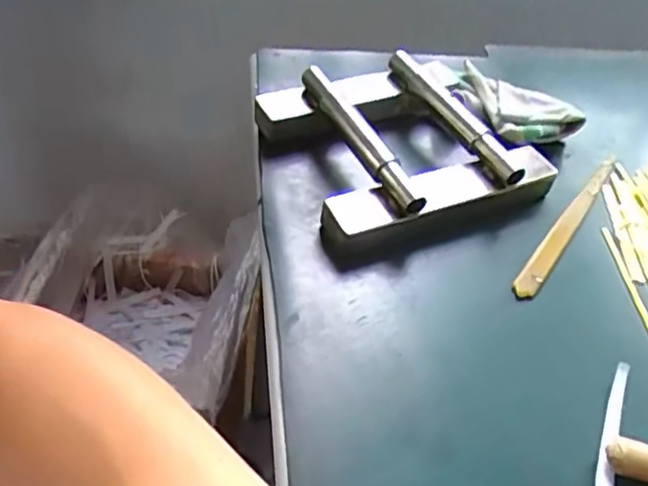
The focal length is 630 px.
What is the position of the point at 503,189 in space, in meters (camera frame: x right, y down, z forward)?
(0.144, -0.043, 0.516)

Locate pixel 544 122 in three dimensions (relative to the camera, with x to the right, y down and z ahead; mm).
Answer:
(202, -111, 594)

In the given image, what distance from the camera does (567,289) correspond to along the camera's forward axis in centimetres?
47.8

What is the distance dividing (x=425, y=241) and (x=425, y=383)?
0.125 metres

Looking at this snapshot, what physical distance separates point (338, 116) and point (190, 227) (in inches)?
25.03

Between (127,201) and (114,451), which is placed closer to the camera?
(114,451)

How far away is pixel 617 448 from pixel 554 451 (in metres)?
0.034

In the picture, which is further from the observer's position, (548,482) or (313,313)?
(313,313)

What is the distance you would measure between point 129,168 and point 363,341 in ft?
2.097

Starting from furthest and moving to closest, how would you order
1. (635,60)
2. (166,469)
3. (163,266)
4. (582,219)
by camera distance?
(163,266) → (635,60) → (582,219) → (166,469)

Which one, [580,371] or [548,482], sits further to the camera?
[580,371]

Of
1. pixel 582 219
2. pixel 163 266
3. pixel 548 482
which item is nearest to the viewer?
pixel 548 482

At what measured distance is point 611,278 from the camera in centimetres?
48.7

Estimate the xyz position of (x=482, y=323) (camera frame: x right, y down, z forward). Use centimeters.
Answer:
(11.1, 5.7, 45.1)

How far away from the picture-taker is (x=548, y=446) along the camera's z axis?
38.4cm

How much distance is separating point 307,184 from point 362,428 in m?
0.219

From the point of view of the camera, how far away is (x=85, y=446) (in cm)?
22.0

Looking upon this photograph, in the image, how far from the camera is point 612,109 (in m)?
0.873

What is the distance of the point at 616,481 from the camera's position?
1.220ft

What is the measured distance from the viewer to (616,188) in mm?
565

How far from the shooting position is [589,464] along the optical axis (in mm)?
376

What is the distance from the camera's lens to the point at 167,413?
0.229m

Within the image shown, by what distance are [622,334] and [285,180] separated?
280 millimetres
